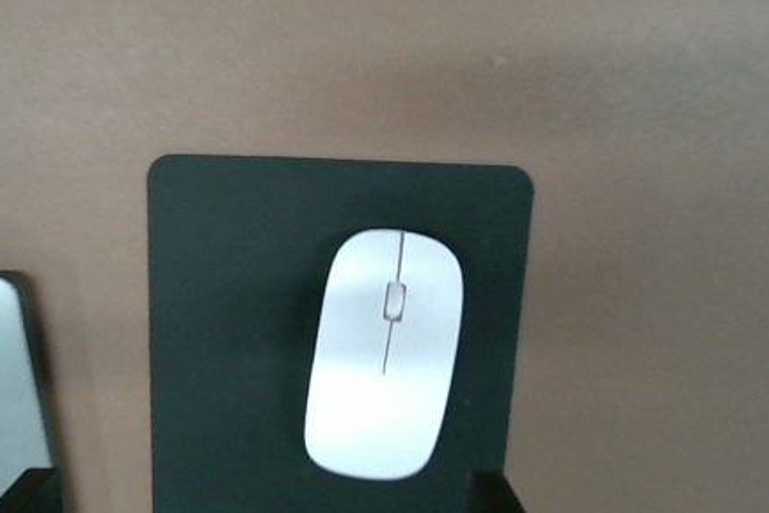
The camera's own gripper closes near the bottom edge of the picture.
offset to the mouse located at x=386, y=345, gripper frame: right 4.3 centimetres, then up 1.1 centimetres, then forward 12.3 centimetres
